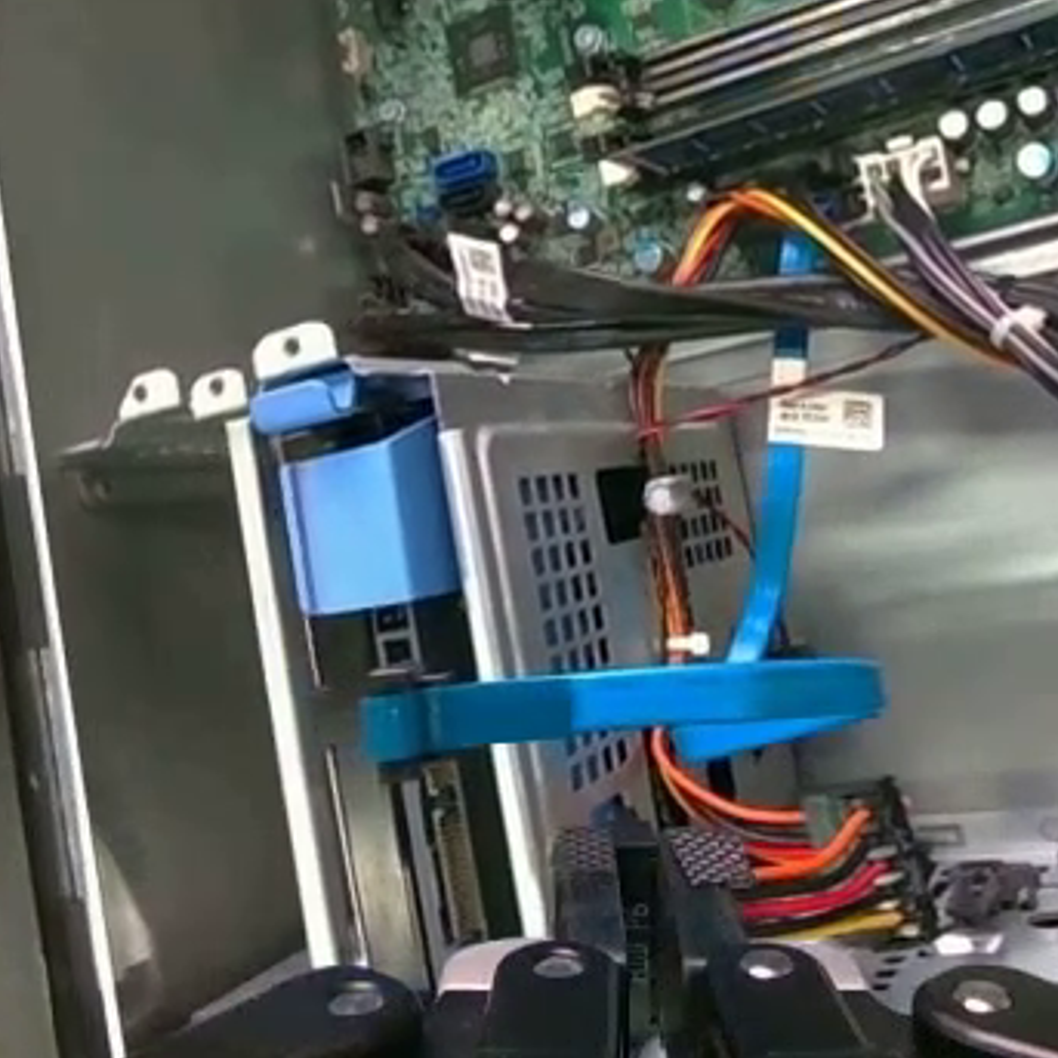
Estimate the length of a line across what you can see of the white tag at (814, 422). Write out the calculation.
Actual size ≈ 2.5 cm
Edges: (769, 422), (883, 422)
Size in pixels = 883 - 769 = 114 px
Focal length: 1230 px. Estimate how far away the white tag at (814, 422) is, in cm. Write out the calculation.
Depth = focal length · actual size / size in pixels = 1230 · 2.5 / 114 = 27.0 cm
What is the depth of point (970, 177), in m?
0.29
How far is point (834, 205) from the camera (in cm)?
28.6
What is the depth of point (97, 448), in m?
0.23
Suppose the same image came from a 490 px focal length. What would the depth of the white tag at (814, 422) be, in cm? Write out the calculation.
Depth = focal length · actual size / size in pixels = 490 · 2.5 / 114 = 10.7 cm
